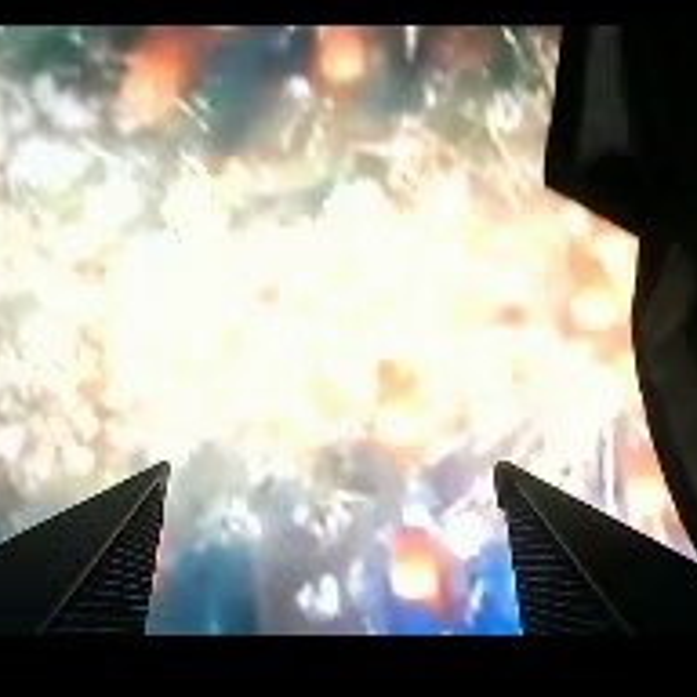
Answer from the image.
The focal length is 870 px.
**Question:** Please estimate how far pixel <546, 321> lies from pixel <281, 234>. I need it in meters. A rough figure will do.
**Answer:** 0.11 meters

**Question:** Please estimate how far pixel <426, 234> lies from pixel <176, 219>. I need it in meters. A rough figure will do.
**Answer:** 0.11 meters

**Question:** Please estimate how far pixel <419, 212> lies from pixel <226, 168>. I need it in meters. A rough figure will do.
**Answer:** 0.09 meters

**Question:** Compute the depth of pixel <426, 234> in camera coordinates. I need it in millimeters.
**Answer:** 363 millimeters

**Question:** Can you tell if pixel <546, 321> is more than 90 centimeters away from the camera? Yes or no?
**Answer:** No

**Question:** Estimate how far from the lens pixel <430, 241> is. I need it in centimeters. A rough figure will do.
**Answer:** 36 centimeters

